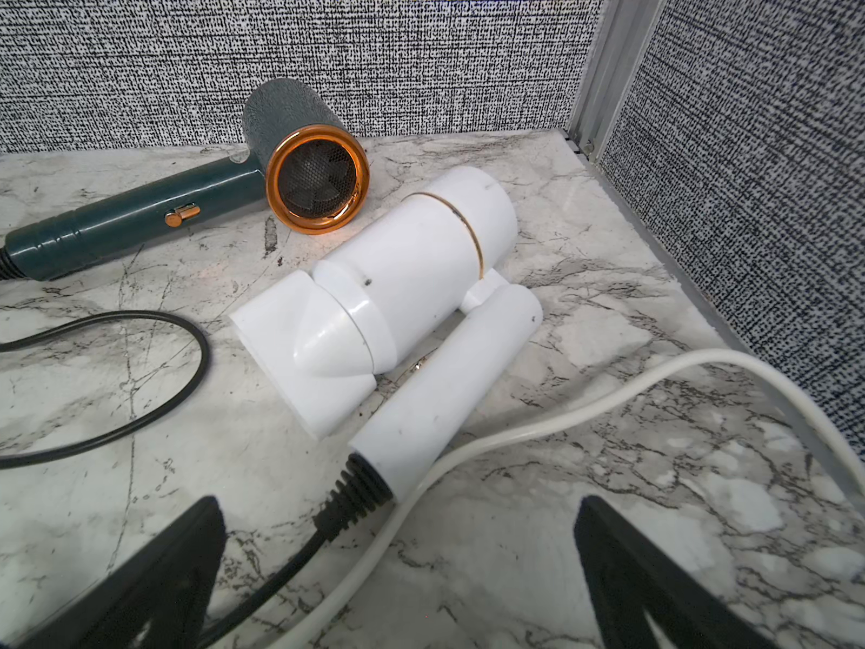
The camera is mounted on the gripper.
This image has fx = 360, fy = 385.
the copper-ringed blow dryer seen at (305, 165) sideways correction	left 70 millimeters
in-hand camera vertical offset from the gripper's centerline to the copper-ringed blow dryer seen at (305, 165)	up 61 millimeters
the copper-ringed blow dryer seen at (305, 165) forward offset from the gripper tips along the approach axis	210 millimeters
